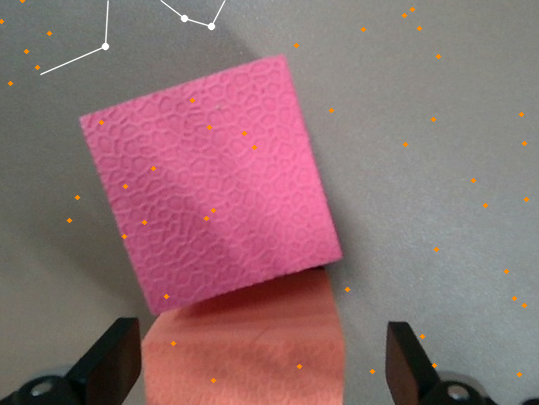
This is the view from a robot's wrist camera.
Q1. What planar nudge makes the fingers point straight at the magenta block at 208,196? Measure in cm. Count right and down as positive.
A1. (-1.2, -6.3)

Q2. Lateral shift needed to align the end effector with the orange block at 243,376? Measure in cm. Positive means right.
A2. -0.3

